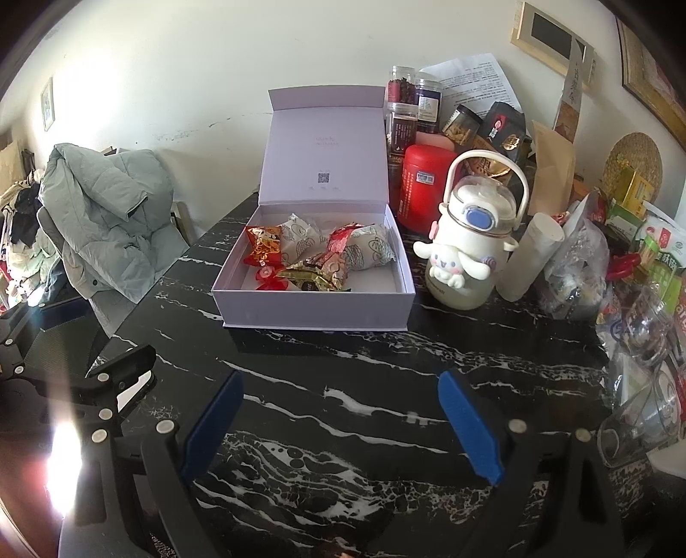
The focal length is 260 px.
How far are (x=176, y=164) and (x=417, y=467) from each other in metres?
1.05

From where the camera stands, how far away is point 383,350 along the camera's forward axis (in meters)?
0.29

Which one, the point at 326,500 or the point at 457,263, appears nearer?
the point at 326,500

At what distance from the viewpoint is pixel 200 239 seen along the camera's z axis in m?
0.46

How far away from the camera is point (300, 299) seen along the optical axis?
0.895 feet

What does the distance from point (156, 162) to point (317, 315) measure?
2.990 ft

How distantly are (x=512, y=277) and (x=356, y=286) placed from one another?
0.746 ft

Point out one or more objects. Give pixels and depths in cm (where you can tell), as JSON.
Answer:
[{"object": "grey-green jacket", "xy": [106, 219]}, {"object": "white cartoon-dog bottle", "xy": [466, 258], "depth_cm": 25.3}, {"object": "red canister", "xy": [422, 188], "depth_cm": 39.9}, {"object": "open lilac gift box", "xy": [312, 308], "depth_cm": 28.2}, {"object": "black marble table", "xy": [365, 355], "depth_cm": 28.2}]

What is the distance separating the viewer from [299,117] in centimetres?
43.1

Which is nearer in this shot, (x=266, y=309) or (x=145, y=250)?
(x=266, y=309)

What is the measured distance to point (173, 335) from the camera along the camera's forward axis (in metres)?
0.29

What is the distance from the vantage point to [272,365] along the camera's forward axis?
271 millimetres

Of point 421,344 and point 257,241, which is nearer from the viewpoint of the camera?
point 421,344

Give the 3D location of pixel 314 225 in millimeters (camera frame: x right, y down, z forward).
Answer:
(-44, -120, 426)

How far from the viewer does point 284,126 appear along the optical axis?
430 millimetres

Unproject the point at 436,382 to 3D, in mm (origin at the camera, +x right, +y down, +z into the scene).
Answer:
(101, 90, 256)

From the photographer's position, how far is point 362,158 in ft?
1.39

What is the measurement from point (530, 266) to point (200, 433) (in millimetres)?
380
